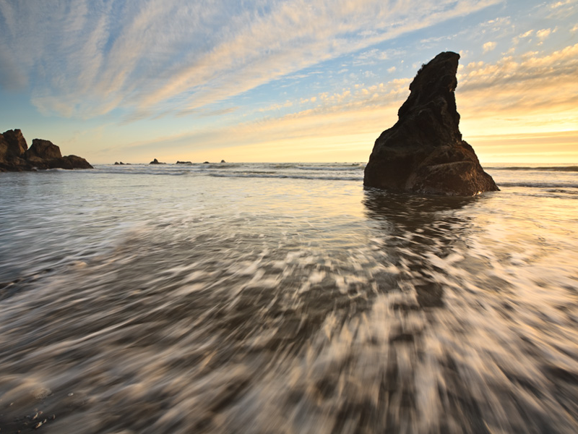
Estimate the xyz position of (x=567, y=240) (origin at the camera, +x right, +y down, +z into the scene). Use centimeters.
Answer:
(462, 39, 453)

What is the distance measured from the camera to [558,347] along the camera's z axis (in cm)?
187

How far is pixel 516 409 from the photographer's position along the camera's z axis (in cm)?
138

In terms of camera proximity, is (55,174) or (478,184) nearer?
(478,184)

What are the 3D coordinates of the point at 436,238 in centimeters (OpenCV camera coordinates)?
(256, 37, 471)

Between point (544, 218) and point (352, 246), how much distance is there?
5559 millimetres

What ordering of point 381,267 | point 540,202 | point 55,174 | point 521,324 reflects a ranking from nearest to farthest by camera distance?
point 521,324, point 381,267, point 540,202, point 55,174

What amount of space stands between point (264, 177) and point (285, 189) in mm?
10424

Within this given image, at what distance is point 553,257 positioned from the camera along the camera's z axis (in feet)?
12.1

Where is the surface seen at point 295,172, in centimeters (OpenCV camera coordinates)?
(64, -488, 2941)

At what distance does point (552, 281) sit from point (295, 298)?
2.81m

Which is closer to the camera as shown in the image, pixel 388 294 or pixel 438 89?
pixel 388 294

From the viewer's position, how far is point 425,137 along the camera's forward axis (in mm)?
12277

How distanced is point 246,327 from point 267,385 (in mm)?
599

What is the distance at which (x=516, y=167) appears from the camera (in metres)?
35.4

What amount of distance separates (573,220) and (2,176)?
42898 mm

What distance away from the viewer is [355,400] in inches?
55.6

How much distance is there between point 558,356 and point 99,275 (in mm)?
4130

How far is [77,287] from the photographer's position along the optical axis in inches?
107

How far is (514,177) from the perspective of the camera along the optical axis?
20.0 m

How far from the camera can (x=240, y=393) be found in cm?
145

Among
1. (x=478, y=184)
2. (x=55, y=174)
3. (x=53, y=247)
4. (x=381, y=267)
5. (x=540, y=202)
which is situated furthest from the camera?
(x=55, y=174)
